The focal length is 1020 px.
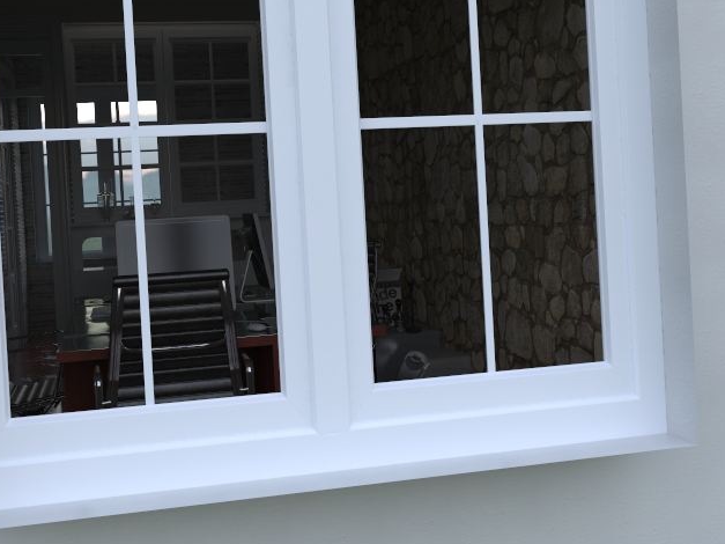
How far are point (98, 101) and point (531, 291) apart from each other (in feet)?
14.2

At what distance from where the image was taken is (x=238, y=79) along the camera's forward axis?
7.99 meters

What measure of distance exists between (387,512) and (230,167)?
5954 millimetres

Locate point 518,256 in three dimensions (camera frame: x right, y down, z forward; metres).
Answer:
(0.75, -0.08, 4.90)

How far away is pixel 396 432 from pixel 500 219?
3.04 meters

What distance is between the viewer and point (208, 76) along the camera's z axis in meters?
7.94

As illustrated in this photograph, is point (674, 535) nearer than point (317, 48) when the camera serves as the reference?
No

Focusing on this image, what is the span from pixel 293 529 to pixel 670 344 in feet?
3.04

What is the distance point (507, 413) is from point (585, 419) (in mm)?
186

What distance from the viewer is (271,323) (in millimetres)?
4733

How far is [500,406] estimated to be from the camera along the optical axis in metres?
2.24

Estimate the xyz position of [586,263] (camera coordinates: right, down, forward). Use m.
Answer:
(0.91, -0.04, 4.16)

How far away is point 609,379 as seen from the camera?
2.30 m

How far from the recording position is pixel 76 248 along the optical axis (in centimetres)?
761

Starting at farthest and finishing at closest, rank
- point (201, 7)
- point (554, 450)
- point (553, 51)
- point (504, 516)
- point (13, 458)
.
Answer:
point (201, 7)
point (553, 51)
point (504, 516)
point (554, 450)
point (13, 458)

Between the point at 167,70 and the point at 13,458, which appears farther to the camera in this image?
the point at 167,70

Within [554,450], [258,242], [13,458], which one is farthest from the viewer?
[258,242]

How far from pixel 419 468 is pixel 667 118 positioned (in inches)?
36.2

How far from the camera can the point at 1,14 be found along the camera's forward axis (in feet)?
23.7

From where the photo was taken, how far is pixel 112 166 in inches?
306

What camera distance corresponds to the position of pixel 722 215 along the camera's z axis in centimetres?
248

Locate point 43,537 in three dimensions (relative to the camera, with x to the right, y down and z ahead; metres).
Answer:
(-0.66, 0.55, 2.15)

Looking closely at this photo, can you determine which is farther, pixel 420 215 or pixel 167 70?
pixel 167 70
